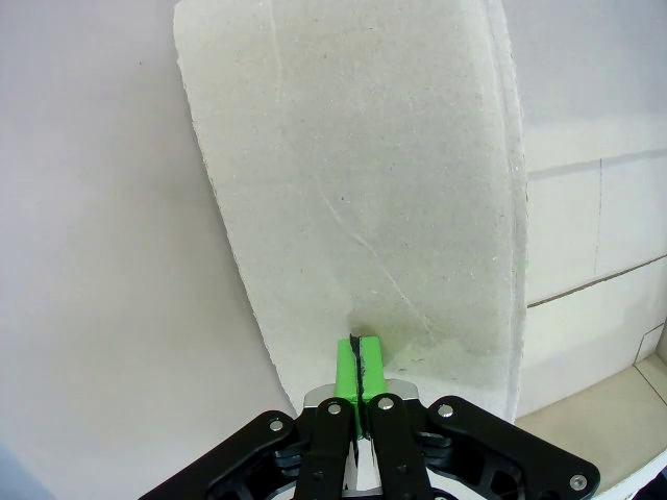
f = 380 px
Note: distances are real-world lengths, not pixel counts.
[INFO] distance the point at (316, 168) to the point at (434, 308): 7 centimeters
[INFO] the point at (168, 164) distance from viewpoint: 18 centimeters
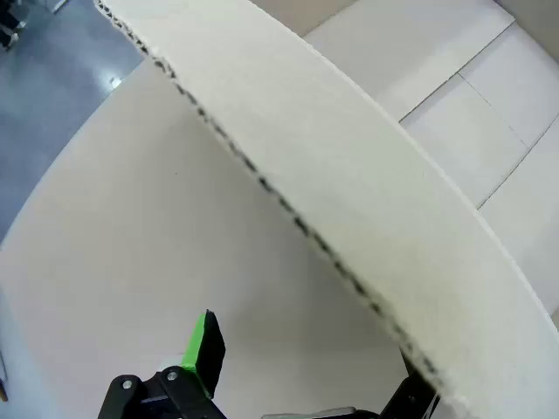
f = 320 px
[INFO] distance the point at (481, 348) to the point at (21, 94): 275 centimeters
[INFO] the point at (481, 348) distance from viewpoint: 11 centimeters
